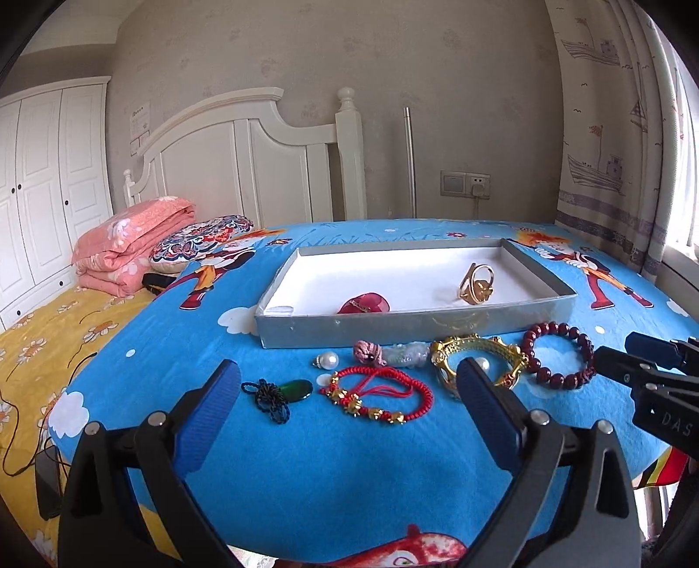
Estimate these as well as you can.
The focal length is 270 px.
Quick one: pixel <537, 276> or pixel <133, 279>, which is farther out from the camera?
=> pixel <133, 279>
Quick one: pixel <549, 132> or pixel <260, 445>, which is farther out from the camera?
=> pixel <549, 132>
Quick one: pixel <355, 258> or pixel <502, 489>, which is farther out from the camera?
=> pixel <355, 258>
